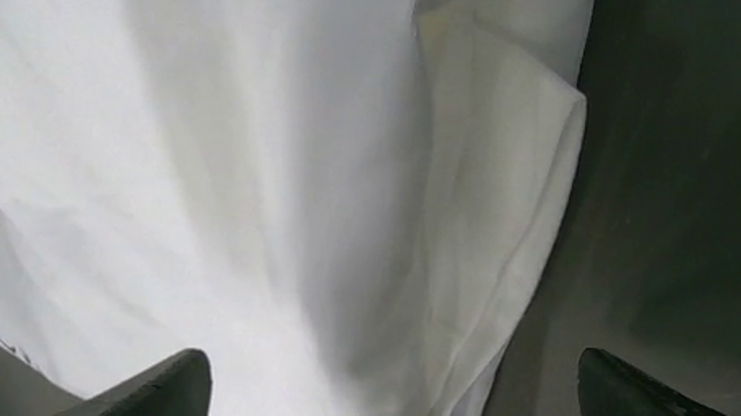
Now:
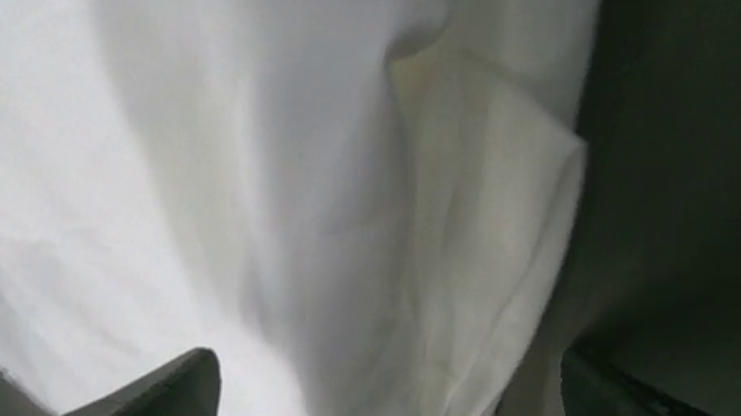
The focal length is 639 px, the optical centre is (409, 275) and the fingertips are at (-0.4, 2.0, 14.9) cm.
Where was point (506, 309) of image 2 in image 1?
[510, 262]
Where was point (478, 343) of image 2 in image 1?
[483, 298]
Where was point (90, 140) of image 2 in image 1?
[116, 108]
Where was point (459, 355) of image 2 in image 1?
[464, 312]
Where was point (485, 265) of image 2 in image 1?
[490, 221]
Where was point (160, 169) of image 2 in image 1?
[183, 134]
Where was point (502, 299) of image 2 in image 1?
[507, 252]
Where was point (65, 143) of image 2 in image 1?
[91, 112]
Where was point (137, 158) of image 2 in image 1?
[161, 123]
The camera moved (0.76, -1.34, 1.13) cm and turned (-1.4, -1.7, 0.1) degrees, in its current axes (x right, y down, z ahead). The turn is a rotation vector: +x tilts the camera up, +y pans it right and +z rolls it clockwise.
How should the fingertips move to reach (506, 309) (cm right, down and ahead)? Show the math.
Same point in image 1: (510, 262)
Lens distortion: small
Corrected for the turn = (510, 262) rotated by (1.4, 1.7, -0.1) degrees = (530, 246)
Shift in y = 246 - 309 = -63 px
Pixels from centre = 246 - 275 = -29 px
Depth = (focal length × move down - pixels from centre × move ahead) / shift = (639 × (-1.34) - (-29) × 1.13) / (-63) = (-856.26 - (-32.77)) / (-63) = -823.49 / (-63) = 13.1 cm
Right of the camera = (x - centre x) × depth / focal length = (506 - 409) × 13.1 / 639 = 2.0 cm
Down from the camera = (y - centre y) × depth / focal length = (309 - 275) × 13.1 / 639 = 0.7 cm
Offset = (right, down, depth) - fingertips = (2.0, 0.7, 13.1) - (-0.4, 2.0, 14.9) = (2.4, -1.3, -1.8) cm
If I closed now, would that point be between the fingertips? no
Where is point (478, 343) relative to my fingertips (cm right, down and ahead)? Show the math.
Same point in image 1: (483, 298)
Lens distortion: small
Corrected for the turn = (483, 298) rotated by (1.4, 1.7, -0.1) degrees = (502, 282)
Shift in y = 282 - 343 = -61 px
Pixels from centre = 282 - 275 = 7 px
Depth = (focal length × move down - pixels from centre × move ahead) / shift = (639 × (-1.34) - 7 × 1.13) / (-61) = (-856.26 - 7.91) / (-61) = -864.17 / (-61) = 14.2 cm
Right of the camera = (x - centre x) × depth / focal length = (478 - 409) × 14.2 / 639 = 1.5 cm
Down from the camera = (y - centre y) × depth / focal length = (343 - 275) × 14.2 / 639 = 1.5 cm
Offset = (right, down, depth) - fingertips = (1.5, 1.5, 14.2) - (-0.4, 2.0, 14.9) = (1.9, -0.5, -0.7) cm
If I closed now, would that point be between the fingertips? yes
